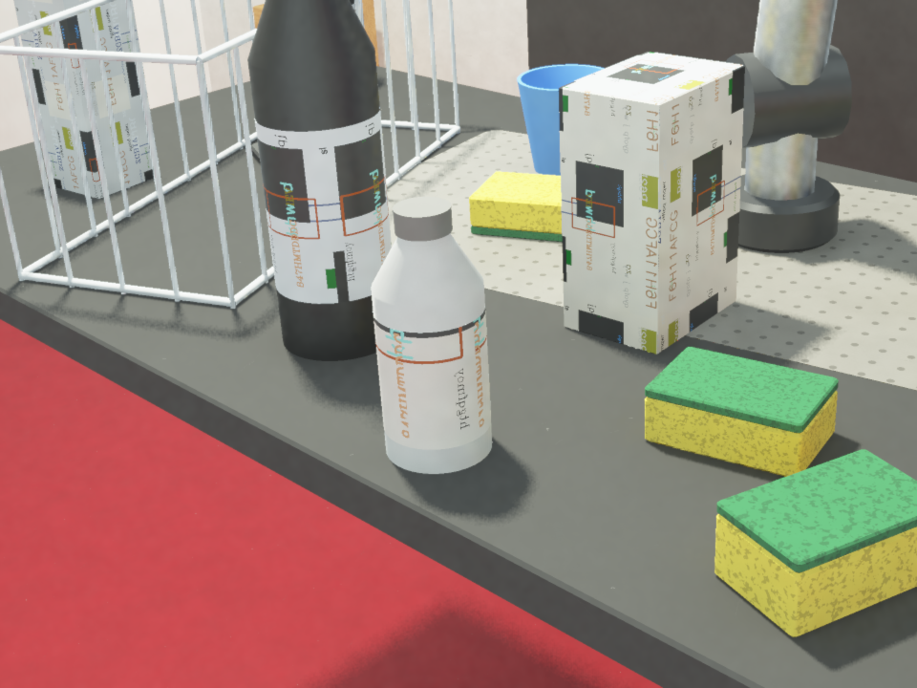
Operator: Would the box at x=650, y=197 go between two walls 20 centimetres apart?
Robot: Yep.
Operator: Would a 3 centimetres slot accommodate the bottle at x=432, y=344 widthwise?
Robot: Nope.
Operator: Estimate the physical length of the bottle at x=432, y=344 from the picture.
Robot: About 14.8 centimetres.
